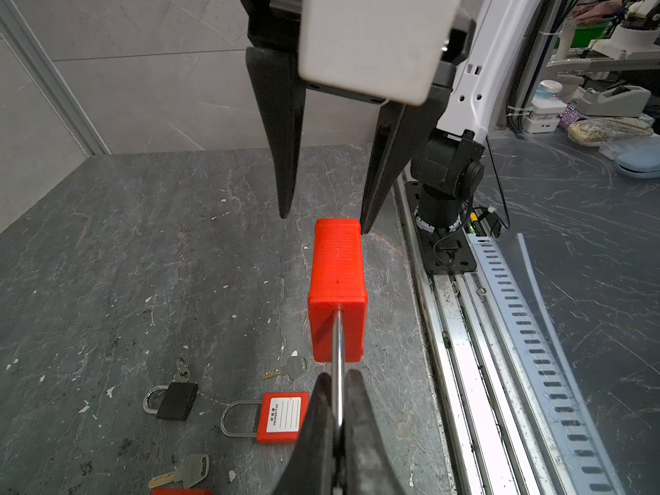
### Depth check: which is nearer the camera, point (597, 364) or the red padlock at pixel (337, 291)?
red padlock at pixel (337, 291)

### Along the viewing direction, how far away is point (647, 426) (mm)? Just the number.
257

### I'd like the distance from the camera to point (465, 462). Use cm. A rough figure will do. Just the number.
26

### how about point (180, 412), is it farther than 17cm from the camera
Yes.

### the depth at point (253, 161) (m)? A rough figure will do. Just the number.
0.62

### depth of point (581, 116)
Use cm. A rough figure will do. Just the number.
58

